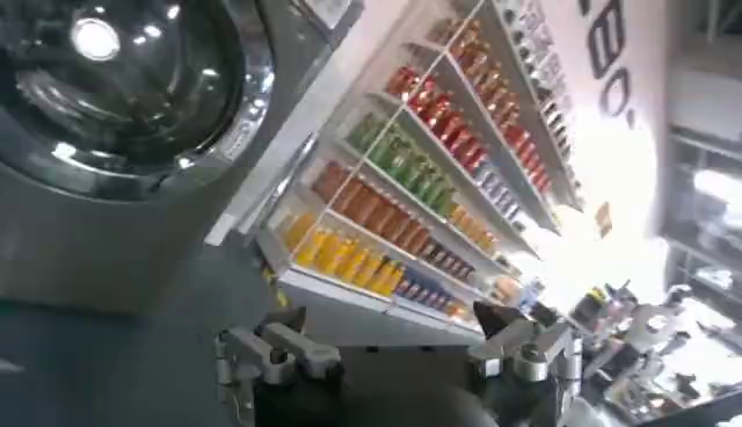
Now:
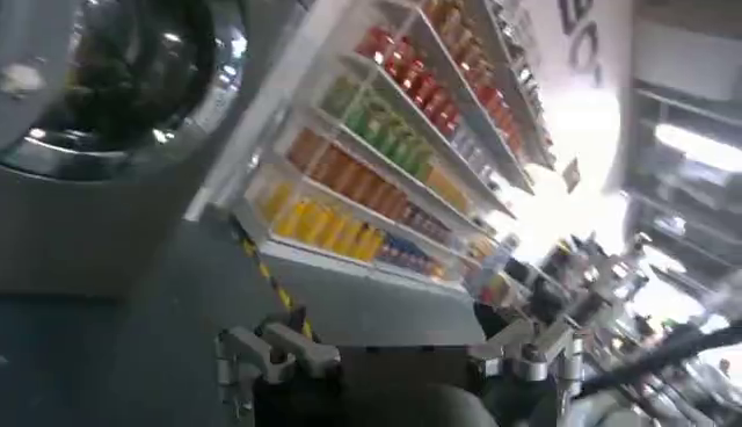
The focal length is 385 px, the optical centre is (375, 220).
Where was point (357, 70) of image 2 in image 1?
[384, 107]
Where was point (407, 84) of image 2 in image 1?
[433, 122]
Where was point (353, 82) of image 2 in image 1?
[379, 119]
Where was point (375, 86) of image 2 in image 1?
[400, 123]
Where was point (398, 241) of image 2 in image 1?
[418, 278]
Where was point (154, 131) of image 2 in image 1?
[178, 157]
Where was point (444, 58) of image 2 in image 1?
[470, 98]
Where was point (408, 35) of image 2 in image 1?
[435, 76]
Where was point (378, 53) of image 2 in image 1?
[405, 93]
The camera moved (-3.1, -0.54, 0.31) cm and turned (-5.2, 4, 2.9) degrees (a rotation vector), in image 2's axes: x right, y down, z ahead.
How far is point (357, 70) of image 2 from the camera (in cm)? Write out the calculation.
In image 1: (384, 107)
Lens distortion: small
Without the rotation = (384, 107) rotated by (5.2, -4, -2.9) degrees = (350, 68)
Parallax in x = 350 - 357 = -7 px, too small to triangulate
Depth by eye ~ 172.3 cm
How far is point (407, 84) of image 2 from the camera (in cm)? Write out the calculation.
In image 1: (433, 122)
Lens distortion: small
Without the rotation = (433, 122) rotated by (5.2, -4, -2.9) degrees = (401, 83)
Parallax in x = 401 - 407 = -6 px, too small to triangulate
Depth by eye ~ 182.3 cm
